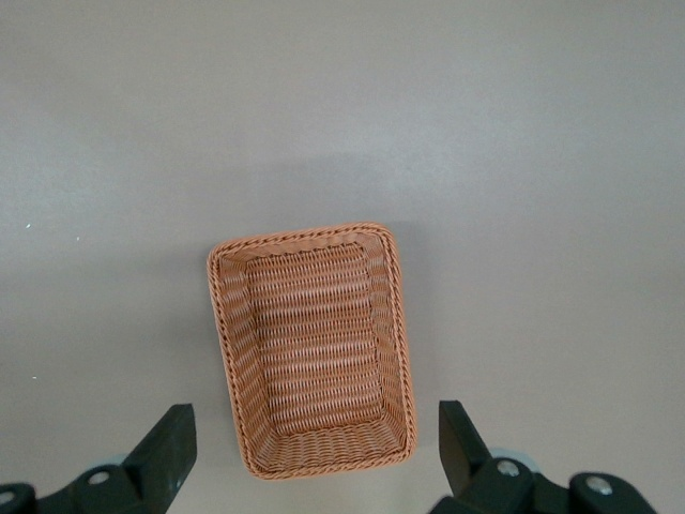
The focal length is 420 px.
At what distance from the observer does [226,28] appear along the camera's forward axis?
0.541 m

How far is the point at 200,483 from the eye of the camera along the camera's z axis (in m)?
0.626

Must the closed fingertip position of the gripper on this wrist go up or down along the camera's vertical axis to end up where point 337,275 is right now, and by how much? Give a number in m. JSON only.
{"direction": "up", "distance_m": 0.036}

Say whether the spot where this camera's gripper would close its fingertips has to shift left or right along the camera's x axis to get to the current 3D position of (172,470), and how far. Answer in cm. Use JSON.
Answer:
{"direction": "left", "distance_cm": 4.3}

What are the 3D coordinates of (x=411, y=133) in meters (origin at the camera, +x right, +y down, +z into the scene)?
(0.090, -0.171, 0.563)

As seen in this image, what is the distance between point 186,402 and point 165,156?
0.355 metres

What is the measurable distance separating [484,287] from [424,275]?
89 mm

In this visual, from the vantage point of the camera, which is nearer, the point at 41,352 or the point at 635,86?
the point at 635,86

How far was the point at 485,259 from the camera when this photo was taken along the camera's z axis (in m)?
0.588

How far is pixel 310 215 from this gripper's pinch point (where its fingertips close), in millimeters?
431

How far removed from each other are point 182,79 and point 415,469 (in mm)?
653

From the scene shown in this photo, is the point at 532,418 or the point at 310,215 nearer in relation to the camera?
the point at 310,215

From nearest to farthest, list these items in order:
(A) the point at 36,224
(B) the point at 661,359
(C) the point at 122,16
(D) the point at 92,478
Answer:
(D) the point at 92,478 < (C) the point at 122,16 < (A) the point at 36,224 < (B) the point at 661,359

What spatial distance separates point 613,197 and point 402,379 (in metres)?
0.390

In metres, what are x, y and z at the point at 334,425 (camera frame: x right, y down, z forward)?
(-0.016, 0.246, 0.609)

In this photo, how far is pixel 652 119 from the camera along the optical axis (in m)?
0.563

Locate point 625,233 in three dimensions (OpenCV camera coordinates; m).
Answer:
(0.400, -0.035, 0.585)

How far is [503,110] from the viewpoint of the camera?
1.835 ft

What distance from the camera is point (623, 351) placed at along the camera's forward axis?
0.610 meters

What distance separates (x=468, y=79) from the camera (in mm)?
553

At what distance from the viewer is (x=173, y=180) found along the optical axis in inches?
22.34

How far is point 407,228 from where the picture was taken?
1.905ft

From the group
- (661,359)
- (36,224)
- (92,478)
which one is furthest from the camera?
(661,359)

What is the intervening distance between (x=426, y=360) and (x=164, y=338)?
38.3 centimetres

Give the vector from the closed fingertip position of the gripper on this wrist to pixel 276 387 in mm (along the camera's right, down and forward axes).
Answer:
(-88, 126, 434)

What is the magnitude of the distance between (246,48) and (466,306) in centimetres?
46.5

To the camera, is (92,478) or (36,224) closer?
(92,478)
